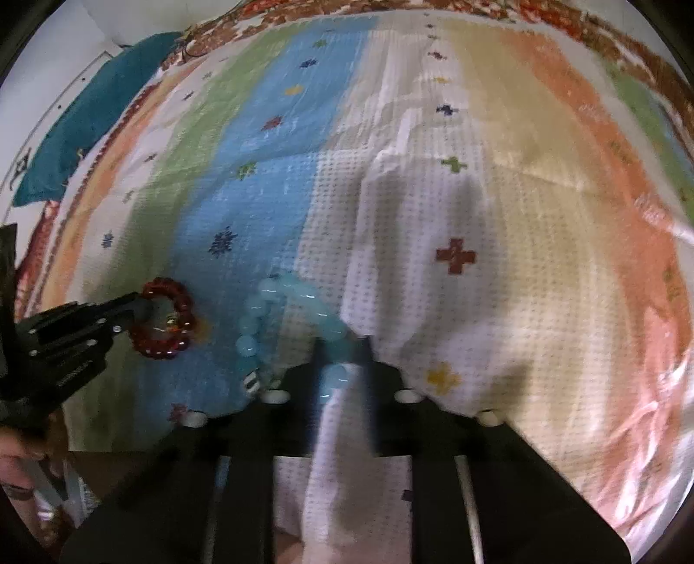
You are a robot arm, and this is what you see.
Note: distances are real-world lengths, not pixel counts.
Operator: How far does the spot at 293,276 sit from the spot at 162,394? Tell me briefly.
Robot: Roughly 12.2 cm.
Operator: In this image, which is closer: the spot at 162,394 or the spot at 316,384? Answer in a sentence.
Robot: The closer one is the spot at 316,384.
Operator: What depth does the camera see the spot at 263,171 at? Answer in a sentence.
Robot: The spot at 263,171 sits about 17.1 cm away.
Operator: I need to know which is nearer the camera, the spot at 297,59 or the spot at 336,215. Tell me briefly.
Robot: The spot at 336,215, it seems.
